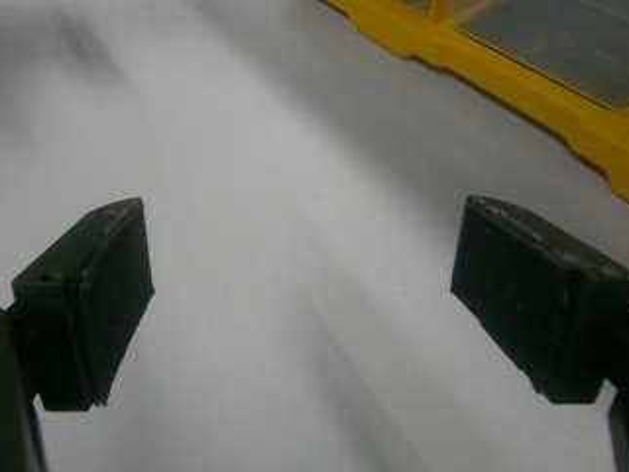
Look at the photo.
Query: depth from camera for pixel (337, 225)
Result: Close to 21.0 cm.
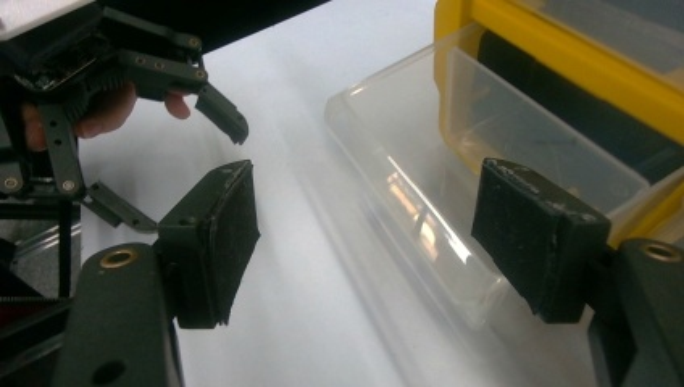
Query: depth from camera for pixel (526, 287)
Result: Close to 8.3 cm.
